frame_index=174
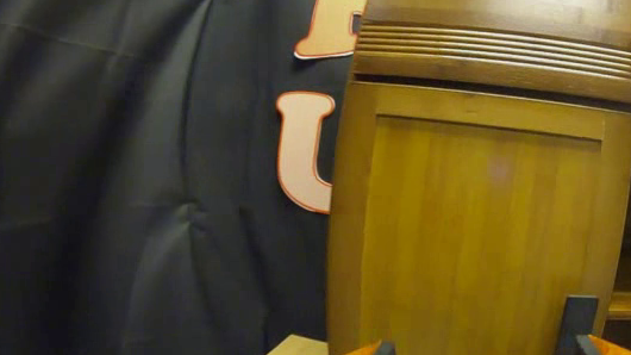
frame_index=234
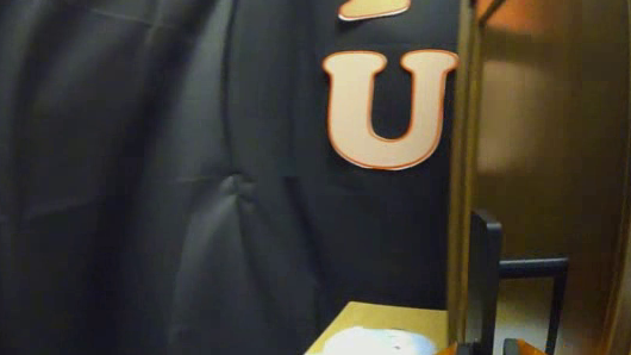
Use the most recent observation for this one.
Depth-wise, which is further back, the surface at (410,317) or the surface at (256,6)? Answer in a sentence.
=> When the surface at (410,317) and the surface at (256,6) are compared by camera distance, the farther is the surface at (256,6).
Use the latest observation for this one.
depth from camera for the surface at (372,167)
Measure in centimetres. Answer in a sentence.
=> The surface at (372,167) has a depth from the camera of 89.0 centimeters.
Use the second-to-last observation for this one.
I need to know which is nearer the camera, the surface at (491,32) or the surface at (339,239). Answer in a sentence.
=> Looking at the surface at (491,32) and the surface at (339,239), the camera sits closer to the surface at (491,32).
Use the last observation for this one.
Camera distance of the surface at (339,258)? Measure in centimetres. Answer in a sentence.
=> The picture puts the surface at (339,258) at a depth of 102.0 centimeters.
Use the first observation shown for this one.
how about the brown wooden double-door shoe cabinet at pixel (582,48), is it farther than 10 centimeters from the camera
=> yep
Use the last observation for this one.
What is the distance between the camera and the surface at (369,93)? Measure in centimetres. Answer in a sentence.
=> The camera's distance to the surface at (369,93) comes out to 86.5 centimeters.
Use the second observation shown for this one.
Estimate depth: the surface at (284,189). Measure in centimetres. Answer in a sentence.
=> From where the picture was taken, the surface at (284,189) is about 106.9 centimeters away.
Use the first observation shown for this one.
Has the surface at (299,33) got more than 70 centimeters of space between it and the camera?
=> yep
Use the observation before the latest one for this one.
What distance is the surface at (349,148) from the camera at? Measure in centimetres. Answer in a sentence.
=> From the lens, the surface at (349,148) is about 37.0 centimeters away.
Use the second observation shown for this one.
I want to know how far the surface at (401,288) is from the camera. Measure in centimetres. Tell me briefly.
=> The depth of the surface at (401,288) is 94.9 centimeters.
